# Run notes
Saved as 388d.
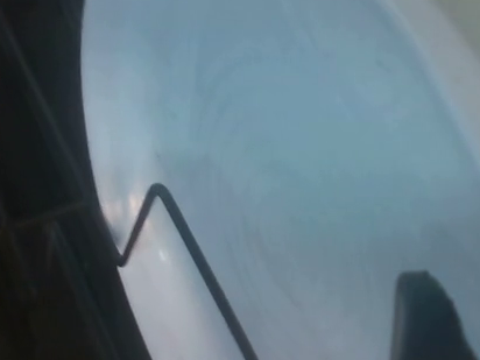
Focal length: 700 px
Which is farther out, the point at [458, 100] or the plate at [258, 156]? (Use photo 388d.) the plate at [258, 156]
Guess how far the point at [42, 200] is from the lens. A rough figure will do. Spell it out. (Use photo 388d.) eleven inches
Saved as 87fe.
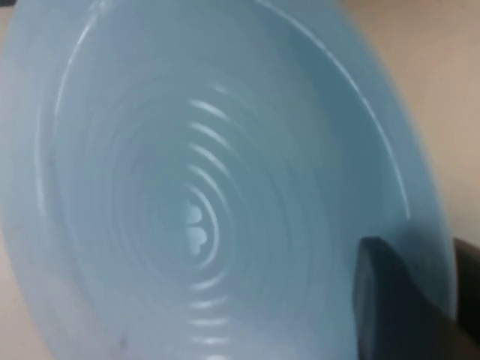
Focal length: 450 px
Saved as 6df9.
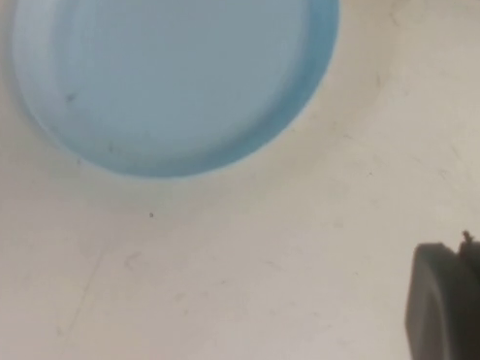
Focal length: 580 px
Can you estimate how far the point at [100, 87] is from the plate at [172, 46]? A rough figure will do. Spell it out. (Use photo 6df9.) two inches
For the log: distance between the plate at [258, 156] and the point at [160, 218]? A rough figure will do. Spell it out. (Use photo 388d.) three inches
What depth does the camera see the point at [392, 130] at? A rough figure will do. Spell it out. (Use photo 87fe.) six inches
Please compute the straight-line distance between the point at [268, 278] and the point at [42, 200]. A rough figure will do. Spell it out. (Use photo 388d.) five inches
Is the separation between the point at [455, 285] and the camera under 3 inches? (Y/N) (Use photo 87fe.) N
